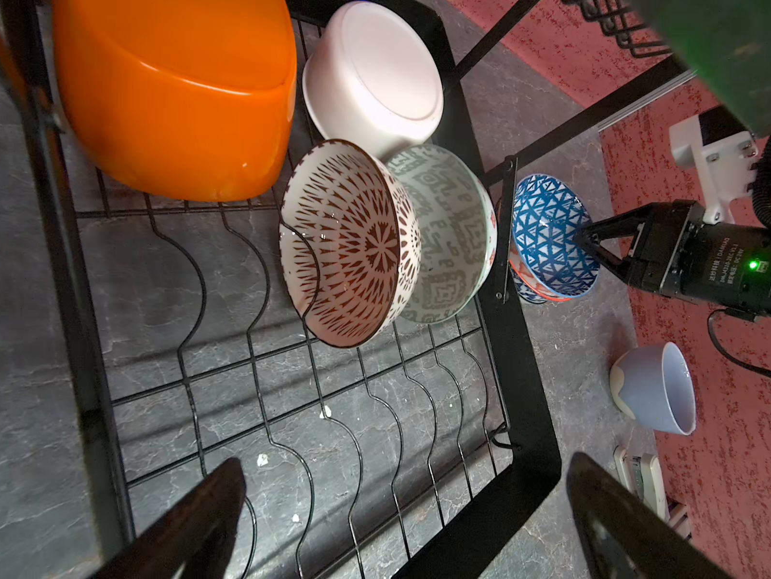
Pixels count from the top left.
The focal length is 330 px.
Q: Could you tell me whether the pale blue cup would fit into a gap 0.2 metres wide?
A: yes
